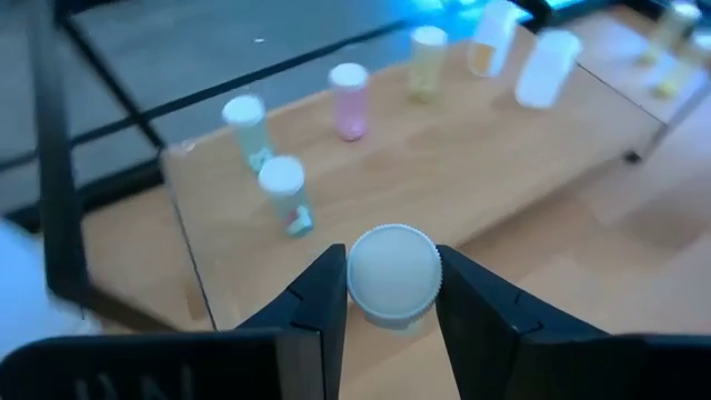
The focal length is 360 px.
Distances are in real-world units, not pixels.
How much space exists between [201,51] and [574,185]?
2.037 metres

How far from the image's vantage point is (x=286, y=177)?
8.54 inches

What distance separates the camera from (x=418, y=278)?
0.095 metres

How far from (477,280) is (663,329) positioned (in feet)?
0.934

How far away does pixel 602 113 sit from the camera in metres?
0.323

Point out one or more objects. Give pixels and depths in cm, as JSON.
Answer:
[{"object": "shelf", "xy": [466, 168], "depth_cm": 29.5}, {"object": "little bottle", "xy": [394, 276], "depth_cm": 9.6}]

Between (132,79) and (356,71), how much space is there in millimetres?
1954

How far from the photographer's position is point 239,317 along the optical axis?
0.231 meters

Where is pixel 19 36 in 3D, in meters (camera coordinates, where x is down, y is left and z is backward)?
(-0.938, 1.905, -2.003)

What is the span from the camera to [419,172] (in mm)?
293

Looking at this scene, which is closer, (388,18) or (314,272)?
(314,272)

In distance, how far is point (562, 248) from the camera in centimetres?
30.3

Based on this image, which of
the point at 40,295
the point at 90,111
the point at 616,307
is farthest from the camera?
the point at 90,111

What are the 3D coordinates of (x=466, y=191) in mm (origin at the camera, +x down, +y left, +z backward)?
(-9, -84, -282)

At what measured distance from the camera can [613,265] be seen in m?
0.294

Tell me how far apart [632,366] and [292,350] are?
0.128 ft

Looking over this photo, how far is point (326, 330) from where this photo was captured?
0.068 m

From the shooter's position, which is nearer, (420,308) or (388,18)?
(420,308)
